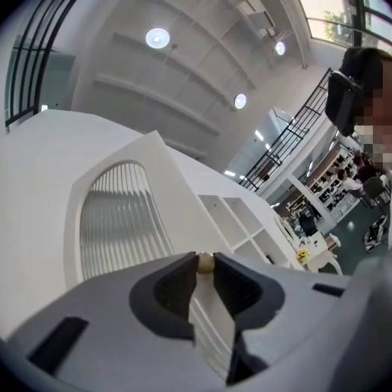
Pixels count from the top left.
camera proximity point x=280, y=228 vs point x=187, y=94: point x=280, y=228
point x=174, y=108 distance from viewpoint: 3.5 metres
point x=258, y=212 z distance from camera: 1.6 metres
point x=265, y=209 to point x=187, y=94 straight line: 4.4 metres
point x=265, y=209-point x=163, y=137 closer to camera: point x=265, y=209
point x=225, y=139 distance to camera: 5.1 metres
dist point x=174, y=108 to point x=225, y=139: 2.8 metres
